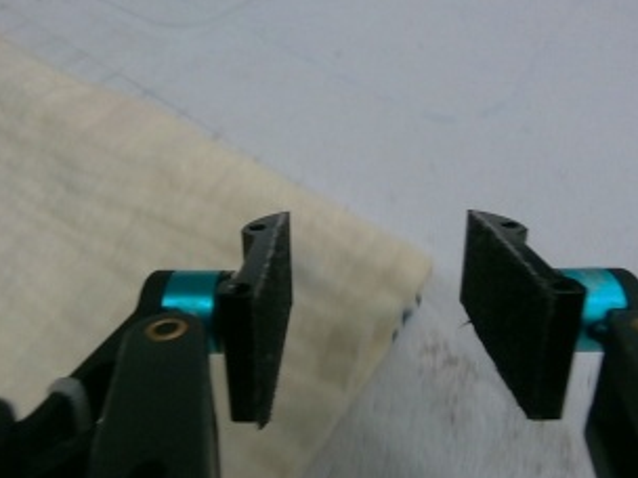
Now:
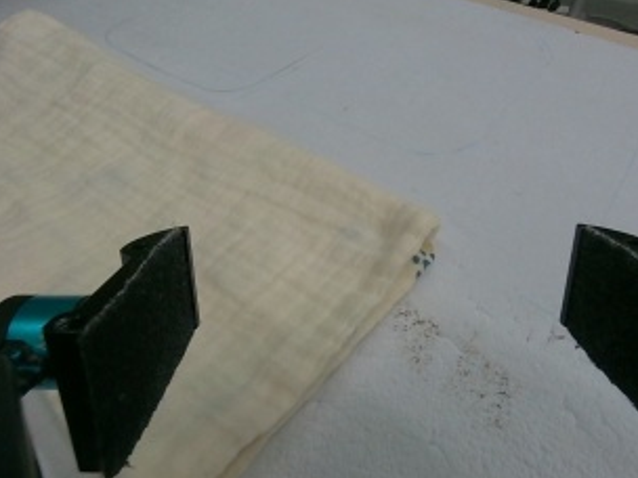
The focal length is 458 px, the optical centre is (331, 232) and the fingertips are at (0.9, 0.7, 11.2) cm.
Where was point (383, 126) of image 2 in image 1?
[387, 80]
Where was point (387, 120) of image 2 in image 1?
[392, 71]
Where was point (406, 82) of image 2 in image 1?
[412, 20]
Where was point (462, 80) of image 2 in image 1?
[481, 20]
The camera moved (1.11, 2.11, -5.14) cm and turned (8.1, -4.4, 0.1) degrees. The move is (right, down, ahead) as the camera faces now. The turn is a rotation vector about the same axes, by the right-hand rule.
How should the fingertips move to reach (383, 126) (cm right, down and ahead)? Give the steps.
In image 1: (387, 80)
Lens distortion: small
With the camera's turn undone = (387, 80) rotated by (-8.1, 4.4, -0.1) degrees = (420, 148)
Shift in x = 420 − 383 = 37 px
Pixels from centre = 420 − 331 = 89 px
Depth = (focal length × move right − pixels from centre × move ahead) / shift = (458 × 1.11 − 89 × (-5.14)) / 37 = (508.38 − (-457.46)) / 37 = 965.84 / 37 = 26.1 cm
Right of the camera = (x − centre x) × depth / focal length = (383 − 331) × 26.1 / 458 = 3.0 cm
Down from the camera = (y − centre y) × depth / focal length = (126 − 232) × 26.1 / 458 = -6.0 cm
Offset = (right, down, depth) − fingertips = (3.0, -6.0, 26.1) − (0.9, 0.7, 11.2) = (2.1, -6.7, 14.9) cm
Would closing now pinch that exact spot? no
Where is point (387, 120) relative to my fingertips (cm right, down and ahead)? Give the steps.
In image 1: (392, 71)
Lens distortion: small
With the camera's turn undone = (392, 71) rotated by (-8.1, 4.4, -0.1) degrees = (425, 139)
Shift in x = 425 − 387 = 38 px
Pixels from centre = 425 − 331 = 94 px
Depth = (focal length × move right − pixels from centre × move ahead) / shift = (458 × 1.11 − 94 × (-5.14)) / 38 = (508.38 − (-483.16)) / 38 = 991.54 / 38 = 26.1 cm
Right of the camera = (x − centre x) × depth / focal length = (387 − 331) × 26.1 / 458 = 3.2 cm
Down from the camera = (y − centre y) × depth / focal length = (120 − 232) × 26.1 / 458 = -6.4 cm
Offset = (right, down, depth) − fingertips = (3.2, -6.4, 26.1) − (0.9, 0.7, 11.2) = (2.3, -7.1, 14.9) cm
Would closing now pinch that exact spot? no
